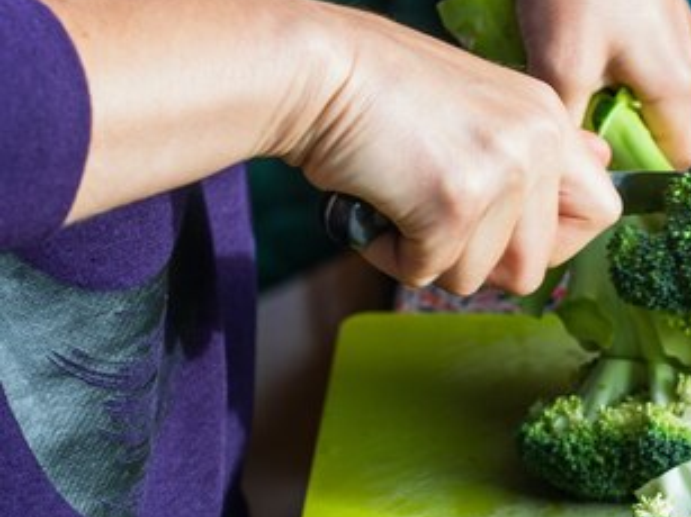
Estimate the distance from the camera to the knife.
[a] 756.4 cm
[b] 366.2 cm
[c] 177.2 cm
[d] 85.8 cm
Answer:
[d] 85.8 cm
